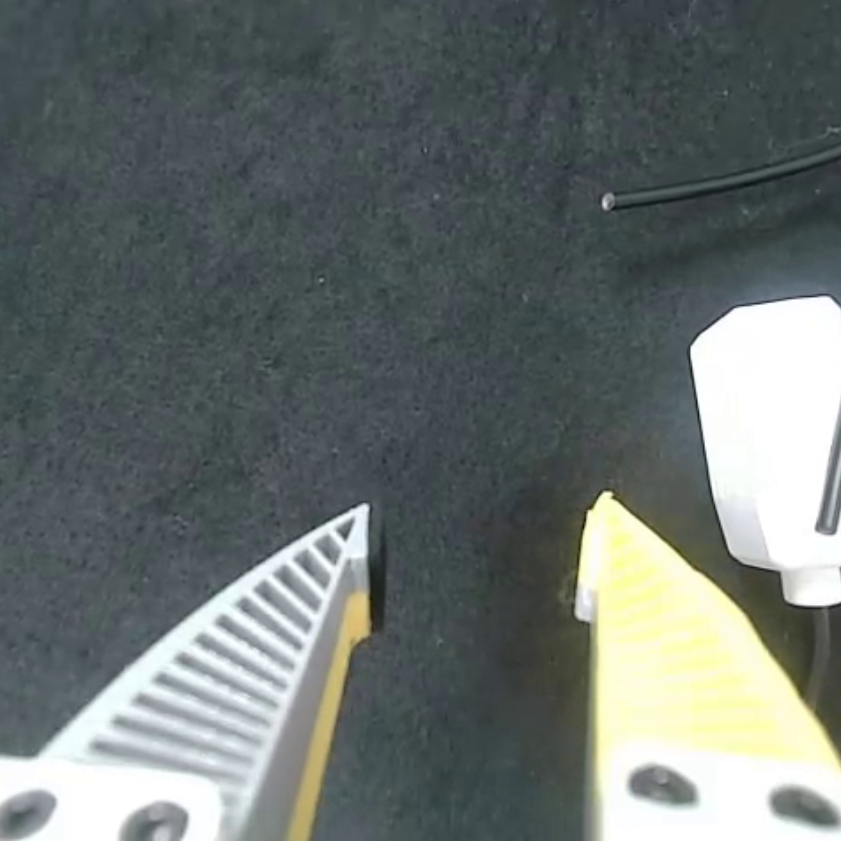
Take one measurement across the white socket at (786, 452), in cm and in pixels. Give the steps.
True span ~ 5.7 cm
Edge pixels: (762, 303), (811, 607)
Span in pixels = sqrt((811 - 762)**2 + (607 - 303)**2) = 308 px
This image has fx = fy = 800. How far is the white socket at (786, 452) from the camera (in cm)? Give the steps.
Depth = focal length * true span / span in pixels = 800 * 5.7 / 308 = 14.8 cm
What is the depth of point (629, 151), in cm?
18.1
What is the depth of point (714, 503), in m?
0.168
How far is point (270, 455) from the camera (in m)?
0.172
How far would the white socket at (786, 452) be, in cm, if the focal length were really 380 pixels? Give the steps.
Depth = focal length * true span / span in pixels = 380 * 5.7 / 308 = 7.0 cm
